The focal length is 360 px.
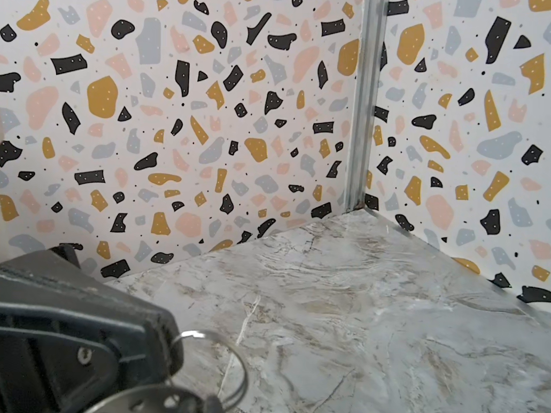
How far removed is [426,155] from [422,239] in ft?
0.52

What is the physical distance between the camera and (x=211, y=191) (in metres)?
0.75

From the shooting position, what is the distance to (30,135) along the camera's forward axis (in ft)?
1.79

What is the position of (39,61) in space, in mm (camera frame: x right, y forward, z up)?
(-380, 519, 221)

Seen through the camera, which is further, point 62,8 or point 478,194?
point 478,194

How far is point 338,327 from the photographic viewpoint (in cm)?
56.1

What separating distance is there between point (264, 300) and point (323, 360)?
134mm

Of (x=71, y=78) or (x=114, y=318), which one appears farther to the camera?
(x=71, y=78)

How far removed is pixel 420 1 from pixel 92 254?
75.0cm

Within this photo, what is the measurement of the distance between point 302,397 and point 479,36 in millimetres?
571

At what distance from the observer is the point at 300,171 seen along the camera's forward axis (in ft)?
2.78

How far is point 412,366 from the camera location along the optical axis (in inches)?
20.23

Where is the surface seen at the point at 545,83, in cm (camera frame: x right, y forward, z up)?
(35.8, 58.1, 15.8)

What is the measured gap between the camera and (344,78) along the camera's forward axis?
2.659ft

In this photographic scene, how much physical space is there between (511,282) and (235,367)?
0.48 meters

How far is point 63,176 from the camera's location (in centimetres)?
59.3

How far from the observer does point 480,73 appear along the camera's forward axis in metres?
0.65

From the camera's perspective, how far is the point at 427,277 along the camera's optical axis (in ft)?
2.23

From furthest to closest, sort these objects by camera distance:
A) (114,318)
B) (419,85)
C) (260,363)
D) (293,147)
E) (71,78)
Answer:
(293,147) > (419,85) > (71,78) > (260,363) > (114,318)

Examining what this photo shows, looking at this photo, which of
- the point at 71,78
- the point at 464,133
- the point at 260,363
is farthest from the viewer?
the point at 464,133

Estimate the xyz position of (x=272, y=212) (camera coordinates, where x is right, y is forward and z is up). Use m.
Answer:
(-0.014, 0.849, -0.014)

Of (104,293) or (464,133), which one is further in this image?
(464,133)

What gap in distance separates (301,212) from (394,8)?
1.395 feet
